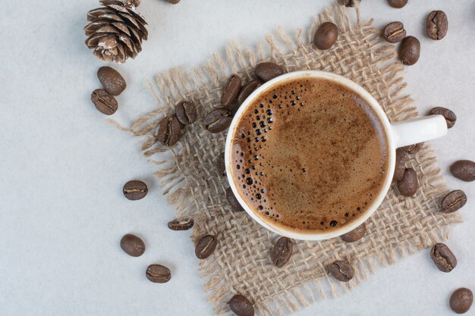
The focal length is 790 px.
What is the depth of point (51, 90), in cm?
43.2
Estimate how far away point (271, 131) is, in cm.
39.5
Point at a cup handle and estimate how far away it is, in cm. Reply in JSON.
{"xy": [418, 129], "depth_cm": 37.3}
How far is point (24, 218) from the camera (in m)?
0.441
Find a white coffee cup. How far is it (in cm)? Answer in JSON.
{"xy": [391, 132], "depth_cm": 38.2}
